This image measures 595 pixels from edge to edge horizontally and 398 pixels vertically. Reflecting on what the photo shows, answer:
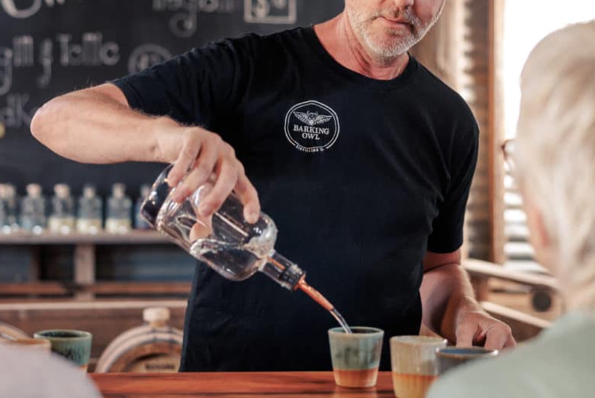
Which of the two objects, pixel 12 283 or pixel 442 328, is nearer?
pixel 442 328

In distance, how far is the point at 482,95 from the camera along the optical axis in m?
6.41

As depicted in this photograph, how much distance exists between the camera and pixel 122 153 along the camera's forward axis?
1.91 m

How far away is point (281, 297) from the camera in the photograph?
2.15 meters

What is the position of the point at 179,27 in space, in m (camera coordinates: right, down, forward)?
(-0.68, -0.98, 5.81)

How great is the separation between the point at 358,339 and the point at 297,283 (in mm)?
338

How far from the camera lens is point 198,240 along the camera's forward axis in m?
2.05

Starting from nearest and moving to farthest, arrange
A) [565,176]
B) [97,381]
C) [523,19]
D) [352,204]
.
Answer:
1. [565,176]
2. [97,381]
3. [352,204]
4. [523,19]

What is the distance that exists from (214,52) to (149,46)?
3.67m

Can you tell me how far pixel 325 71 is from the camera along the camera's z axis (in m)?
2.26

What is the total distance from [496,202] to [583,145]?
5446mm

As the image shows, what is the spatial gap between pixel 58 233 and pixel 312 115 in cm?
356

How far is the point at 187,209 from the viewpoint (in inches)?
81.4

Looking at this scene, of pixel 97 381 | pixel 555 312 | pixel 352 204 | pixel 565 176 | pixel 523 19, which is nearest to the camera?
pixel 565 176

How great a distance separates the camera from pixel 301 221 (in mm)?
2156

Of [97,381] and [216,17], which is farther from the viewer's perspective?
[216,17]

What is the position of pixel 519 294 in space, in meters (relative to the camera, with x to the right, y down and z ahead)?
(1.37, 0.58, 6.41)

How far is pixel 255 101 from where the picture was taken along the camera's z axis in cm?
220

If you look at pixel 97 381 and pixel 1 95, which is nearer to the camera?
pixel 97 381

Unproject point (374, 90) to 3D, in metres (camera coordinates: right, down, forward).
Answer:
(0.17, -0.24, 2.28)

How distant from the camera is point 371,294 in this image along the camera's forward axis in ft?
7.19

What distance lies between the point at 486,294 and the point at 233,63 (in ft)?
13.1

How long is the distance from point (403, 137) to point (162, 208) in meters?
0.58
